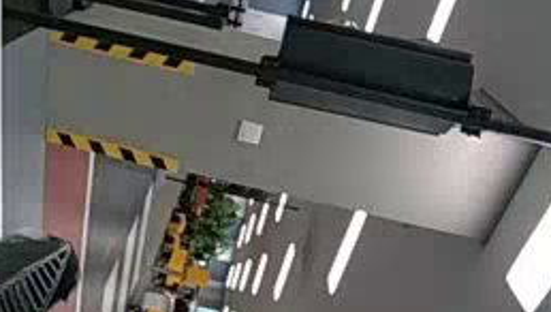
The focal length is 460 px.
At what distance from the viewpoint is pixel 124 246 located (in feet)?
19.835

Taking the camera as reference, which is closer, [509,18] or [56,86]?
[56,86]

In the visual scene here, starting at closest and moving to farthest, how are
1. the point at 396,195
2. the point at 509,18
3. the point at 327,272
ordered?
the point at 396,195
the point at 509,18
the point at 327,272

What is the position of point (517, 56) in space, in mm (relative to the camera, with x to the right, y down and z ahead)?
(1494, -621, 2935)

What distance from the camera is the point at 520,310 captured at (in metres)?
2.484

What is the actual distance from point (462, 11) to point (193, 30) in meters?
2.394

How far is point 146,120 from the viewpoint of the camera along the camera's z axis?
2.495 m

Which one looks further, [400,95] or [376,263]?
[376,263]

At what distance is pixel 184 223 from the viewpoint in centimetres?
1044.5

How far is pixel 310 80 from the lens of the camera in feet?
5.332

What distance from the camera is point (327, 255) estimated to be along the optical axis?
240.37 inches

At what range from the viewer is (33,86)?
7.533 ft

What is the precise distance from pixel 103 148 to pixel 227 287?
1010.0cm

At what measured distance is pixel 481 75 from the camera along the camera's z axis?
3299 mm

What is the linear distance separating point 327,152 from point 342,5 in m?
6.636

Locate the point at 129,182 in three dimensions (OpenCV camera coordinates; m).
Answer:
(-1.707, 0.309, 5.305)

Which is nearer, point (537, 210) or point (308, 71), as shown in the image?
point (308, 71)

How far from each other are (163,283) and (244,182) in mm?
7924

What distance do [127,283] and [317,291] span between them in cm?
283.3

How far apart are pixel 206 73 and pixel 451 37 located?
2.435m

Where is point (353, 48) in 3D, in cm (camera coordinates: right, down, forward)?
(27.9, -39.3, 167.7)

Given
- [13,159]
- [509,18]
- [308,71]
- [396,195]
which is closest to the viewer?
[308,71]

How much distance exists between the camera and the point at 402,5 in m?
5.277
